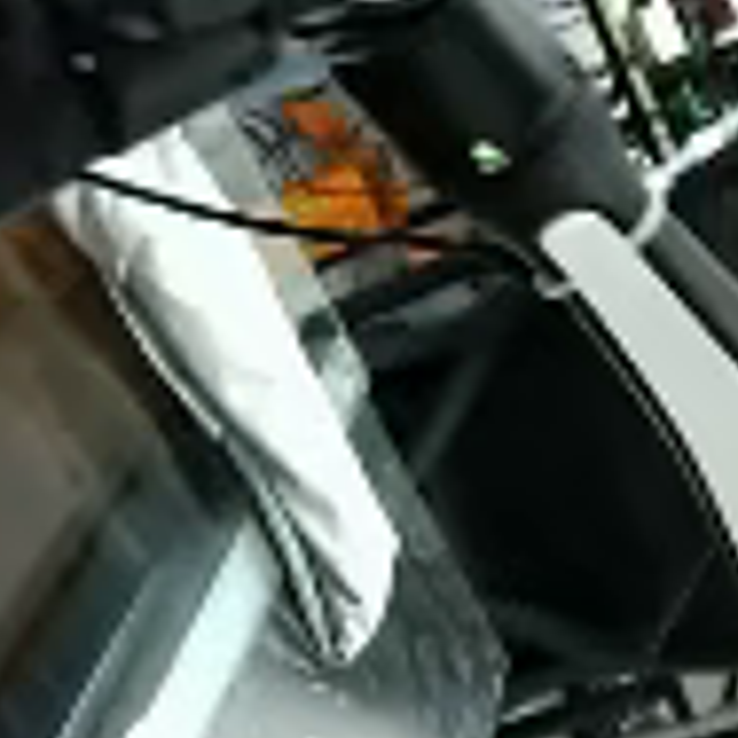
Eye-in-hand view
- pixel (694, 105) depth estimate (inches): 98.2
- estimated depth of pixel (710, 43) (inches): 100.2
- pixel (27, 294) camera distance (inches): 34.9
- farther object (pixel (380, 624) | pixel (3, 286)): pixel (380, 624)
- pixel (694, 105) / pixel (380, 624) distance (inches): 59.0
- pixel (647, 459) or pixel (200, 529) nearer camera: pixel (200, 529)
